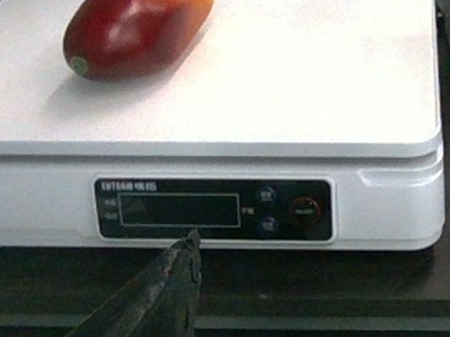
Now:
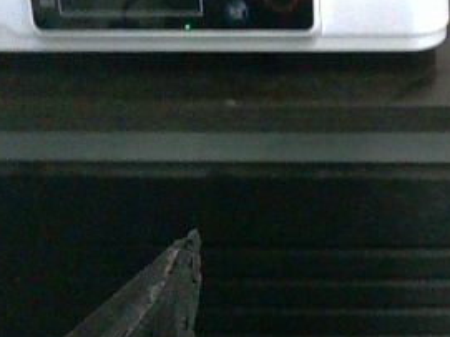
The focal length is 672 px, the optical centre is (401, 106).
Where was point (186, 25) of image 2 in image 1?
[227, 236]
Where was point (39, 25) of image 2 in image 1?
[103, 233]
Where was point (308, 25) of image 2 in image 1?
[327, 237]
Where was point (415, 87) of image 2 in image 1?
[416, 277]
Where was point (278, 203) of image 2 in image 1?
out of view
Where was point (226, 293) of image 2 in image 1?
out of view
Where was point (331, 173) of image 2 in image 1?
out of view
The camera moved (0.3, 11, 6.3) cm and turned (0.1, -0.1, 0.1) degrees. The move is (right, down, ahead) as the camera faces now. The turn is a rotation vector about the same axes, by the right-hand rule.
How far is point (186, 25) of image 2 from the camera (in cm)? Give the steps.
Match in image 1: (227, 236)
Lens distortion: small
With the camera's turn undone = (227, 236) rotated by (-0.1, 0.1, -0.1) degrees = (228, 237)
Parallax in y = 237 − 25 = 212 px
Pixels from centre = 237 − 106 = 131 px
Depth = (focal length × move down − pixels from centre × move ahead) ÷ parallax = (672 × 11 − 131 × 6.3) ÷ 212 = (7392 − 825.3) ÷ 212 = 6566.7 ÷ 212 = 31.0 cm
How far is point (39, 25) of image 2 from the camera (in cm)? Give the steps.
Match in image 1: (103, 233)
Lens distortion: small
With the camera's turn undone = (103, 233) rotated by (-0.1, 0.1, -0.1) degrees = (105, 235)
Parallax in y = 235 − 25 = 210 px
Pixels from centre = 235 − 106 = 129 px
Depth = (focal length × move down − pixels from centre × move ahead) ÷ parallax = (672 × 11 − 129 × 6.3) ÷ 210 = (7392 − 812.7) ÷ 210 = 6579.3 ÷ 210 = 31.3 cm
